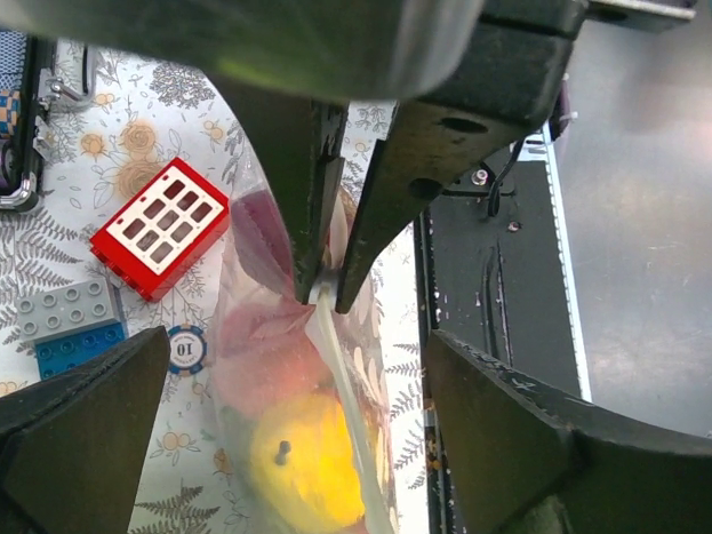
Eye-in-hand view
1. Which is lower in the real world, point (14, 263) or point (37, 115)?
Point (14, 263)
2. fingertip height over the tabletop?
Approx. 24.5 cm
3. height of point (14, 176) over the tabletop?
Approx. 3.8 cm
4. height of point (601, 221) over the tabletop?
Approx. 0.0 cm
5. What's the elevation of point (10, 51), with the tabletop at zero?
Approx. 2.6 cm
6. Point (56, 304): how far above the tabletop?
Approx. 3.9 cm
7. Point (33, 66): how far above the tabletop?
Approx. 3.6 cm
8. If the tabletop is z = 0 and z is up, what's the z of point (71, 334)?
Approx. 2.1 cm
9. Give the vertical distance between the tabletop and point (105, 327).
Approx. 1.9 cm
